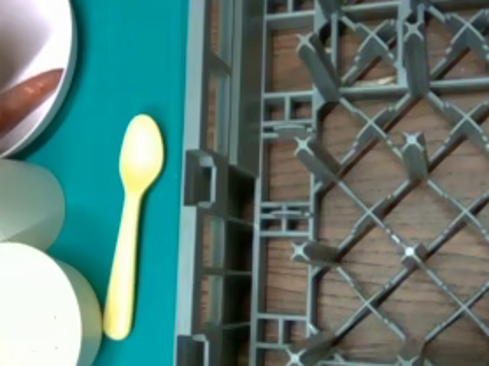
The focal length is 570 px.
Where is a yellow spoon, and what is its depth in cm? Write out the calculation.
Position in the image: (142, 147)
Opposite edges: (121, 338), (146, 117)
Size in pixels = √((146 - 121)² + (338 - 117)²) = 222 px
Real size ≈ 15.7 cm
Depth = focal length · real size / size in pixels = 570 · 15.7 / 222 = 40.3 cm
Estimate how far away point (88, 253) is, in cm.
42.5
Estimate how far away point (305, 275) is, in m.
0.368
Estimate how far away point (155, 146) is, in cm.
40.0
